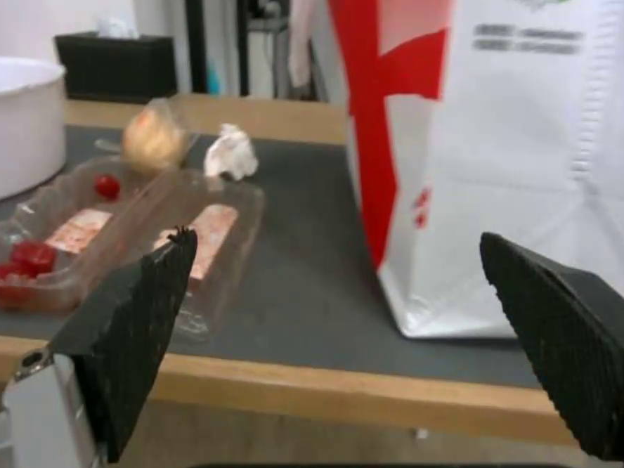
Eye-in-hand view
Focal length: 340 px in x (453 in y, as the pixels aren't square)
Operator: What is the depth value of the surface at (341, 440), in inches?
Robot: 43.7
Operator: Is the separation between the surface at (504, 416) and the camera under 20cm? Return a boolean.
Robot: False
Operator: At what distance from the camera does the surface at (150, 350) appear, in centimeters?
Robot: 9.2
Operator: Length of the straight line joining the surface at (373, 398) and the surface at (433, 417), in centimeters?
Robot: 4.6
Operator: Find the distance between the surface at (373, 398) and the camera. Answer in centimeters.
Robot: 24.3
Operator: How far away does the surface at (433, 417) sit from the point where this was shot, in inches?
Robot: 9.7
